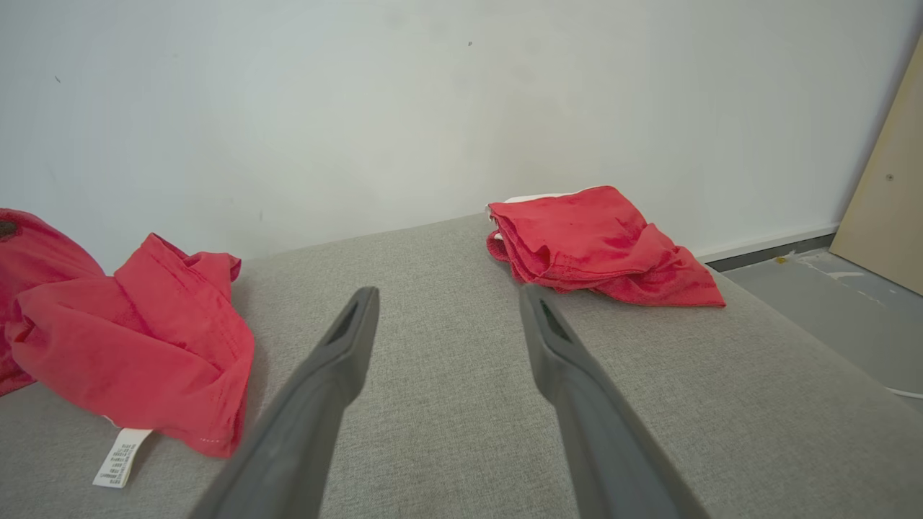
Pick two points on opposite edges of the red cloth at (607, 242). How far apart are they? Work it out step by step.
True size ≈ 16.7 cm
Opposite edges: (497, 225), (692, 256)
Apparent size = √((692 - 497)² + (256 - 225)²) = 197 px
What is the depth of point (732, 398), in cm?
20.4
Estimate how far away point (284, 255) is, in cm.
42.7
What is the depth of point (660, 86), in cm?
61.0
